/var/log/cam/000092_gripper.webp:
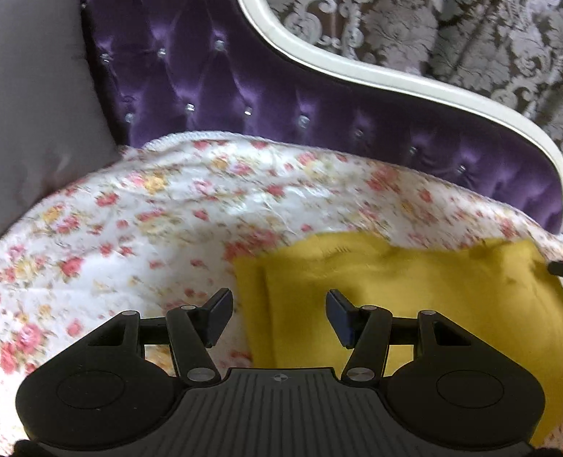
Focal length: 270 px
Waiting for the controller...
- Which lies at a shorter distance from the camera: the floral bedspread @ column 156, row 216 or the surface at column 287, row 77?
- the floral bedspread @ column 156, row 216
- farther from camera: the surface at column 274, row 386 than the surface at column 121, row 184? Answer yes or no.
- no
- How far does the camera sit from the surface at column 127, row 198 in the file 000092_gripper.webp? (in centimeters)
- 25.6 cm
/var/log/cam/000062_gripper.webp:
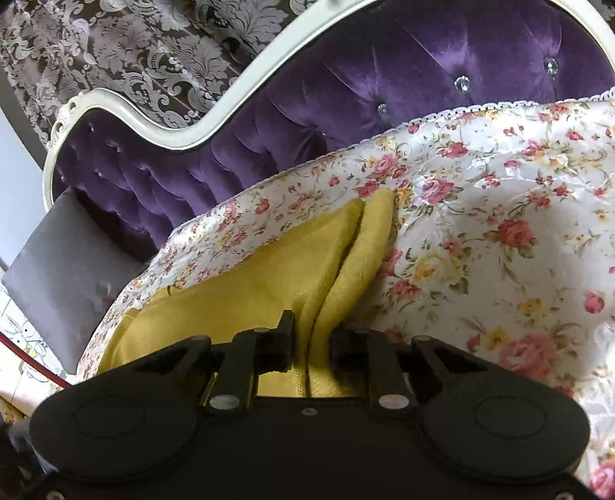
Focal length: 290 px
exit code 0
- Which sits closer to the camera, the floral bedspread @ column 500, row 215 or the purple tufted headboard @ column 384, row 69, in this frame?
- the floral bedspread
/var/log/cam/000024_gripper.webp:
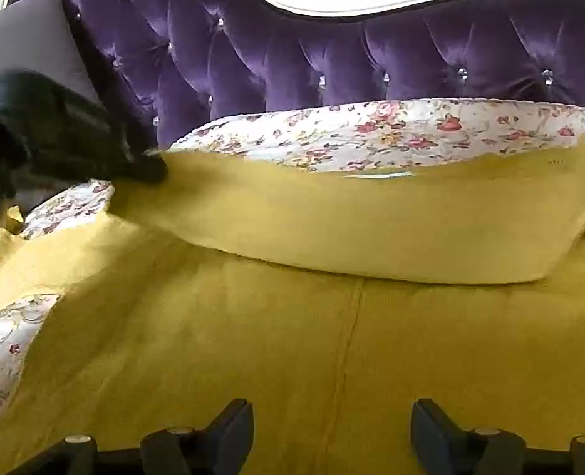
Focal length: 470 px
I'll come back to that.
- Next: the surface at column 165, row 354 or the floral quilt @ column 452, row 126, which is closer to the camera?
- the surface at column 165, row 354
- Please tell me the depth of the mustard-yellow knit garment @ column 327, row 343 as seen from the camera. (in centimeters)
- 19.6 cm
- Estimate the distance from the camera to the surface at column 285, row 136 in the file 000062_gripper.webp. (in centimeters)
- 35.2 cm
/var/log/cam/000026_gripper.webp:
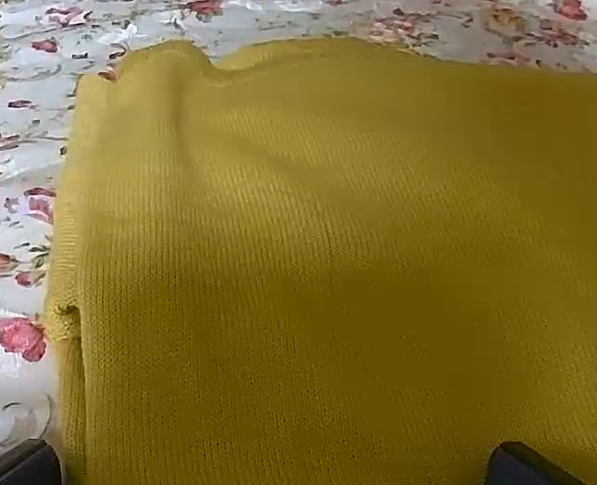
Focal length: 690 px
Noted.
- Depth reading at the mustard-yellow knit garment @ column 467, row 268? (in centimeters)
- 18.4 cm
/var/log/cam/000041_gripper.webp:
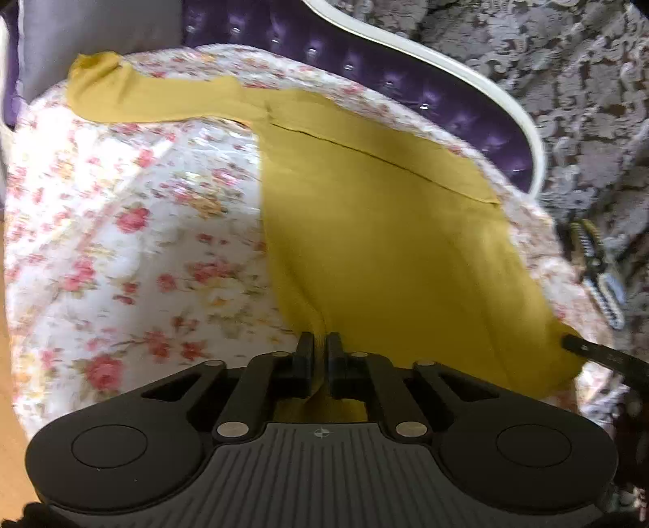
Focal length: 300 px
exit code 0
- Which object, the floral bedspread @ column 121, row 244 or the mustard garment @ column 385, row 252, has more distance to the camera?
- the mustard garment
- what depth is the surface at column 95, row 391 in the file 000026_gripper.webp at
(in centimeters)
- 14.4 cm
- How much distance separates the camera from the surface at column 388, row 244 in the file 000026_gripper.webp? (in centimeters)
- 18.8 cm
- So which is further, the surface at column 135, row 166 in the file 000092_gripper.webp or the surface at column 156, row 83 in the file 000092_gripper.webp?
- the surface at column 156, row 83 in the file 000092_gripper.webp
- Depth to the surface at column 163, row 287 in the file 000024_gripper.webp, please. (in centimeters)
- 27.3 cm
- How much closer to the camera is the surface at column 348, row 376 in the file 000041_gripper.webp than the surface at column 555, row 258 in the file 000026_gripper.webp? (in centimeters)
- 9.1 cm
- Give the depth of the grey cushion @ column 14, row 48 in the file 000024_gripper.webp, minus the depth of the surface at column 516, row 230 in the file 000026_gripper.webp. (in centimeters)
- 35.1 cm
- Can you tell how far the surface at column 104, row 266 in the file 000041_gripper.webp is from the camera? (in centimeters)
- 14.6 cm
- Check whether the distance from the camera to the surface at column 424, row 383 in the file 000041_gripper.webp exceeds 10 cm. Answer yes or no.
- no
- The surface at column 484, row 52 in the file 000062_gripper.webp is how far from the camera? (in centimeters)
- 17.6 cm
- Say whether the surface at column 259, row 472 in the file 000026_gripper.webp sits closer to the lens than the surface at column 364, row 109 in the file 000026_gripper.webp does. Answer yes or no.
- yes
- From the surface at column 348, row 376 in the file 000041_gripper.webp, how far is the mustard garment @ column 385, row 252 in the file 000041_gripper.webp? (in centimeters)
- 16.9 cm
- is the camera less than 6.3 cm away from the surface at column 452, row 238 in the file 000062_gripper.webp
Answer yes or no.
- no
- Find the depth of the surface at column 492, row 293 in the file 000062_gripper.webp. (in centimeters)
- 11.5 cm
